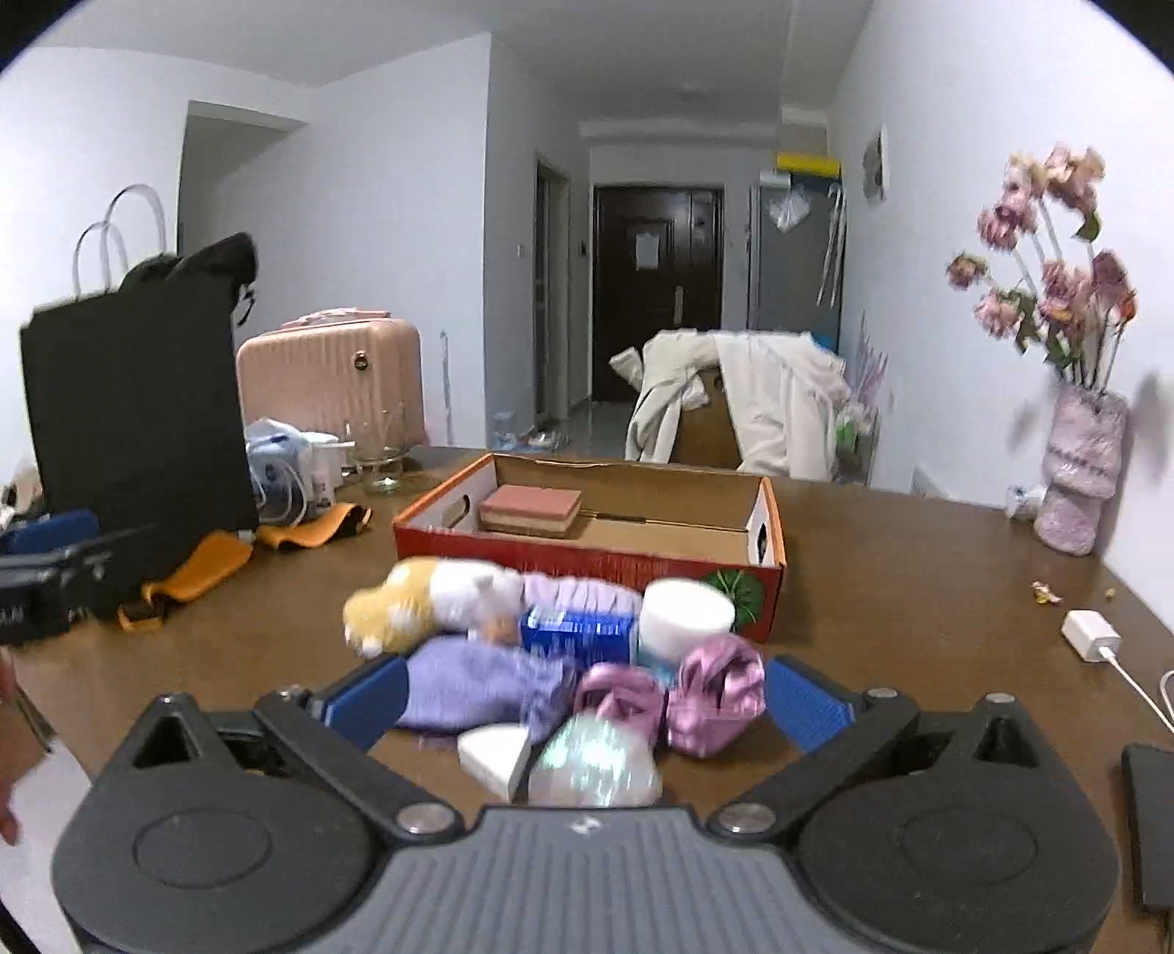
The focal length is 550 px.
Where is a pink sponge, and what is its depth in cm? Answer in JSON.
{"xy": [530, 508], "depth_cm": 59.1}
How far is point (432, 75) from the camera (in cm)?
224.9
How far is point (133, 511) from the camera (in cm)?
41.8
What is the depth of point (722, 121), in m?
3.502
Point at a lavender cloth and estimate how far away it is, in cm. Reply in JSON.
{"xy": [476, 690], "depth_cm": 31.5}
